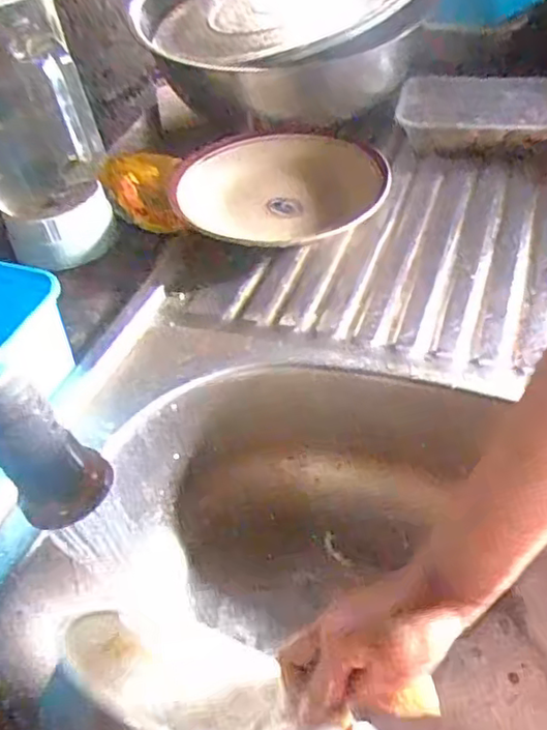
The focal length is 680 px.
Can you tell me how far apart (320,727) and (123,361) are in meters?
0.30

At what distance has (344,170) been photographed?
0.76 meters

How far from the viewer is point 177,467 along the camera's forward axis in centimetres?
53.5

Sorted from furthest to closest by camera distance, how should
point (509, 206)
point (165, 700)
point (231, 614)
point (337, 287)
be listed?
point (509, 206)
point (337, 287)
point (231, 614)
point (165, 700)

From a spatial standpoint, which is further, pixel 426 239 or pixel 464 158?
pixel 464 158

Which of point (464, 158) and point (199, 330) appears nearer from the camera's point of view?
point (199, 330)

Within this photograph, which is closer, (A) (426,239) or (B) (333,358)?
(B) (333,358)

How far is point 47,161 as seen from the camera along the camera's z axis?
1.978ft

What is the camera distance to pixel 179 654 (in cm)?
47.0

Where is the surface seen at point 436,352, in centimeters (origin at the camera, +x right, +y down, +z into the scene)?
(12.3, -0.9, 50.3)

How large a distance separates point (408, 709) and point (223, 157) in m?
0.51

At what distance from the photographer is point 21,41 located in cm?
51.5

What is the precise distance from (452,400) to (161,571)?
0.824 ft

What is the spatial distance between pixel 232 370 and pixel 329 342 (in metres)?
0.08

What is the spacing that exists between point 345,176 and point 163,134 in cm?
24.6

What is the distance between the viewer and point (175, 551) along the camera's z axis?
1.711 feet

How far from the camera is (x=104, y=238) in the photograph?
67.2 cm

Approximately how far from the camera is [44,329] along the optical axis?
1.614ft

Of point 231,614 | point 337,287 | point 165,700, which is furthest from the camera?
point 337,287

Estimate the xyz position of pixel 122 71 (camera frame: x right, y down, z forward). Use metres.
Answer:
(-0.189, -0.369, 0.880)

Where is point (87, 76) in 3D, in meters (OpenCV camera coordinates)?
(-0.219, -0.342, 0.828)

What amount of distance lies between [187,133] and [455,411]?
548mm

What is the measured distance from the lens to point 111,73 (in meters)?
0.86
